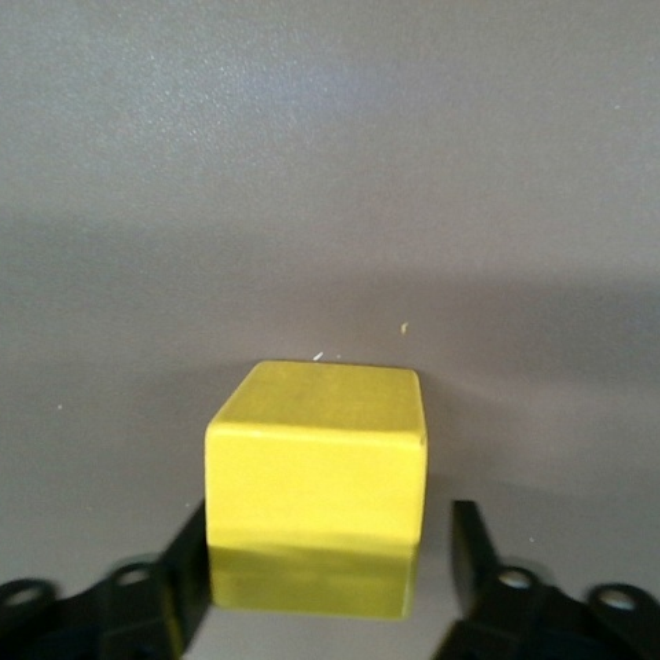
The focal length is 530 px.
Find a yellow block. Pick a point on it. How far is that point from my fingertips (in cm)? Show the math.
Where the fingertips would meet: at (343, 525), depth ≈ 16.4 cm
Yellow block: at (315, 447), depth ≈ 10.7 cm
Forward = object depth − fingertip depth = 10.7 − 16.4 = -5.7 cm
Right of the fingertips ≈ -0.2 cm
Down from the fingertips ≈ -3.7 cm
Total distance = √(forward² + right² + down²) = √((-5.7)² + (-0.2)² + (-3.7)²) = 6.8 cm
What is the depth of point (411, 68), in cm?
13.9
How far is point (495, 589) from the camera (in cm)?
11.0
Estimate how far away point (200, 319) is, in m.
0.159
